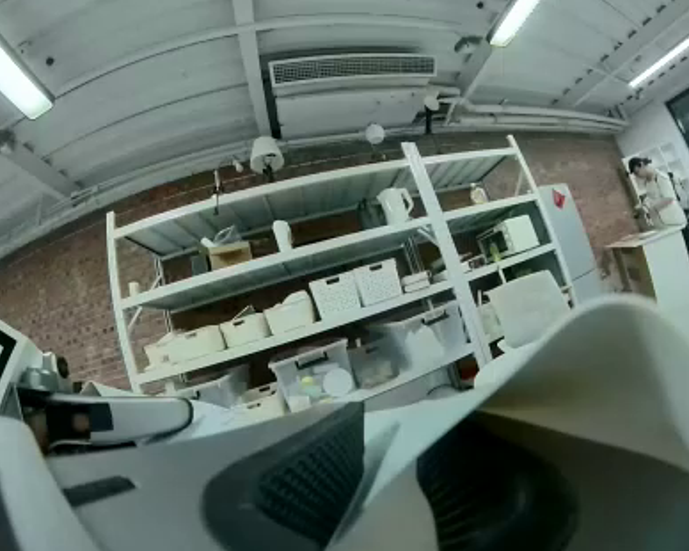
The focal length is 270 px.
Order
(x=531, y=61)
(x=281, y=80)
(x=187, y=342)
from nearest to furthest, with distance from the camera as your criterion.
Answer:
(x=187, y=342), (x=281, y=80), (x=531, y=61)

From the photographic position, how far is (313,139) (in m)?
2.15

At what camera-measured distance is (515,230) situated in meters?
1.68

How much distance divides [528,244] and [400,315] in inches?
43.56

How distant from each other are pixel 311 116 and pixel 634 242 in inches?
128.94

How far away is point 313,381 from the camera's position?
1.36 meters

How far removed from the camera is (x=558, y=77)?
211.3cm

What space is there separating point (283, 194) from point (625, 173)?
5.27 m

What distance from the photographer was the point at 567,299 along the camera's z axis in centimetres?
161.7

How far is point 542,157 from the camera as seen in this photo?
2.63 m

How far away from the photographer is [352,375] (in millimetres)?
1394

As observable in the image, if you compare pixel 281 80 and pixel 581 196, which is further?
pixel 581 196

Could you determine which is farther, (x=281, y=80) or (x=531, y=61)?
(x=531, y=61)

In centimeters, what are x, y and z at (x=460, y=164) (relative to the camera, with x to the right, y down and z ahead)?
(89.0, -87.8, 186.2)

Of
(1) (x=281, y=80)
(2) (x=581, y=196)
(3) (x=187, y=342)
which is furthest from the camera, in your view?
(2) (x=581, y=196)

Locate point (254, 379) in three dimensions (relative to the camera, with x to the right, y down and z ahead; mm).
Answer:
(-656, 740, 1853)

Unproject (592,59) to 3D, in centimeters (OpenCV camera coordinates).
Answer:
(275.2, -255.5, 173.8)

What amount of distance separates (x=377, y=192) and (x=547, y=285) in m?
1.42

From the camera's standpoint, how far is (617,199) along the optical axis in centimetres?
270.1

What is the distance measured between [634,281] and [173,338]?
167.04 inches

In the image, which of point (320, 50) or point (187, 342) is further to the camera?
point (320, 50)

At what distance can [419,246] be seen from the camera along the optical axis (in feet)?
7.22

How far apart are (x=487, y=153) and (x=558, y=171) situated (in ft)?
6.29
